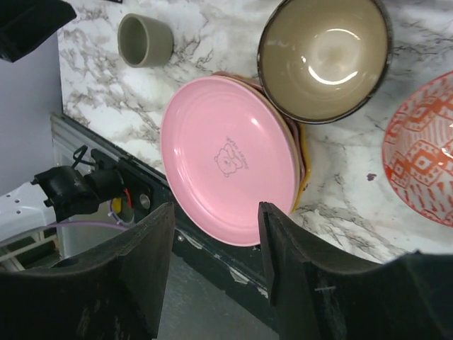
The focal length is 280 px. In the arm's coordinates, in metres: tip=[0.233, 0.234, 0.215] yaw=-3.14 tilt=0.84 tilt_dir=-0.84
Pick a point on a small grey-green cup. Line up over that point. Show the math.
Small grey-green cup: at (137, 27)
Where the gripper would land: (333, 147)
Error right in the picture ≈ -0.263 m
Error up in the picture ≈ 0.148 m
Picture right, in the arm's axes = (cos(yaw), sin(yaw)) = (cos(-3.14), sin(-3.14)) = (-1.000, -0.002)
Picture up, in the arm's axes = (-sin(yaw), cos(yaw)) = (0.002, -1.000)
Move = error right * picture right + error up * picture up = -0.263 * (-1.000, -0.002) + 0.148 * (0.002, -1.000) = (0.263, -0.147) m
Goal = tip + move = (0.233, 0.234) + (0.263, -0.147) = (0.496, 0.087) m
Distance to move = sqrt(0.263^2 + (-0.147)^2) = 0.301 m
Already lined up (within 0.02 m)? 0.301 >= 0.02, so no
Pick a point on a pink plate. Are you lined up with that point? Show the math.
Pink plate: at (228, 159)
Where the gripper would land: (333, 147)
Error right in the picture ≈ -0.108 m
Error up in the picture ≈ -0.017 m
Picture right, in the arm's axes = (cos(yaw), sin(yaw)) = (cos(-3.14), sin(-3.14)) = (-1.000, -0.002)
Picture up, in the arm's axes = (-sin(yaw), cos(yaw)) = (0.002, -1.000)
Move = error right * picture right + error up * picture up = -0.108 * (-1.000, -0.002) + (-0.017) * (0.002, -1.000) = (0.108, 0.017) m
Goal = tip + move = (0.233, 0.234) + (0.108, 0.017) = (0.341, 0.251) m
Distance to move = sqrt(0.108^2 + 0.017^2) = 0.109 m
Lined up (within 0.02 m)? 0.109 >= 0.02, so no
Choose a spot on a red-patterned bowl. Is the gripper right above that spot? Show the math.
Red-patterned bowl: at (417, 145)
Where the gripper would land: (333, 147)
Error right in the picture ≈ 0.077 m
Error up in the picture ≈ 0.013 m
Picture right, in the arm's axes = (cos(yaw), sin(yaw)) = (cos(-3.14), sin(-3.14)) = (-1.000, -0.002)
Picture up, in the arm's axes = (-sin(yaw), cos(yaw)) = (0.002, -1.000)
Move = error right * picture right + error up * picture up = 0.077 * (-1.000, -0.002) + 0.013 * (0.002, -1.000) = (-0.077, -0.013) m
Goal = tip + move = (0.233, 0.234) + (-0.077, -0.013) = (0.156, 0.221) m
Distance to move = sqrt((-0.077)^2 + (-0.013)^2) = 0.078 m
Lined up (within 0.02 m)? 0.078 >= 0.02, so no
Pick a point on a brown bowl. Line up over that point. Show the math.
Brown bowl: at (324, 49)
Where the gripper would land: (333, 147)
Error right in the picture ≈ -0.012 m
Error up in the picture ≈ 0.099 m
Picture right, in the arm's axes = (cos(yaw), sin(yaw)) = (cos(-3.14), sin(-3.14)) = (-1.000, -0.002)
Picture up, in the arm's axes = (-sin(yaw), cos(yaw)) = (0.002, -1.000)
Move = error right * picture right + error up * picture up = -0.012 * (-1.000, -0.002) + 0.099 * (0.002, -1.000) = (0.012, -0.099) m
Goal = tip + move = (0.233, 0.234) + (0.012, -0.099) = (0.245, 0.135) m
Distance to move = sqrt(0.012^2 + (-0.099)^2) = 0.100 m
Already lined up (within 0.02 m)? 0.100 >= 0.02, so no
